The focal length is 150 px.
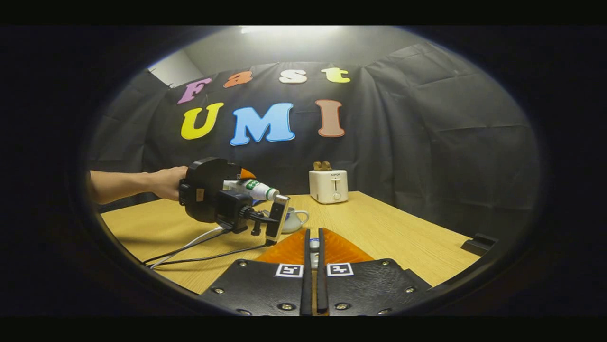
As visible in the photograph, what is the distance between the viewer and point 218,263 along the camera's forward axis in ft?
0.581

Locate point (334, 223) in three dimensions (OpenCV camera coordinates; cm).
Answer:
(8.3, 12.7, 37.8)

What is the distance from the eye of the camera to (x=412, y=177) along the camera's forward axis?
618mm

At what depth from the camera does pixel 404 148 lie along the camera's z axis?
2.075 feet

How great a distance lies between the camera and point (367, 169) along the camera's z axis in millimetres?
765

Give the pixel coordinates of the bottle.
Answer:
(251,188)

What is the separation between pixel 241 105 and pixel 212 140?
30.8 centimetres

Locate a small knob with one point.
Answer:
(313, 244)

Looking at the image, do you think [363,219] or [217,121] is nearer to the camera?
[363,219]

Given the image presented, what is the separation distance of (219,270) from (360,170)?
82.2 centimetres

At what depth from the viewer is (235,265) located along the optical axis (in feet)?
0.214

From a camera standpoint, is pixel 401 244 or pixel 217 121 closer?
pixel 401 244

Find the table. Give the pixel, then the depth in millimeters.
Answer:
(389, 232), 272 millimeters

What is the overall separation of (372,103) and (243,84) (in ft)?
2.902

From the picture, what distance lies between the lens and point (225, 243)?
25.8cm

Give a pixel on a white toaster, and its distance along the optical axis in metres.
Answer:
(328, 185), 0.571 metres

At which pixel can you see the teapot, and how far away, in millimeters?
[293, 219], 332 millimeters

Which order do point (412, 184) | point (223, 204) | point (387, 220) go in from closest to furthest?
point (223, 204), point (387, 220), point (412, 184)

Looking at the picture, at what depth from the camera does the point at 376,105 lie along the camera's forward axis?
2.238 feet

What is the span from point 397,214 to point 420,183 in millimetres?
438

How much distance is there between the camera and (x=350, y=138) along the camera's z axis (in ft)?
2.529

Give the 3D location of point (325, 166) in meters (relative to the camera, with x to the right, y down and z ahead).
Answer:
(0.096, -0.082, 0.649)
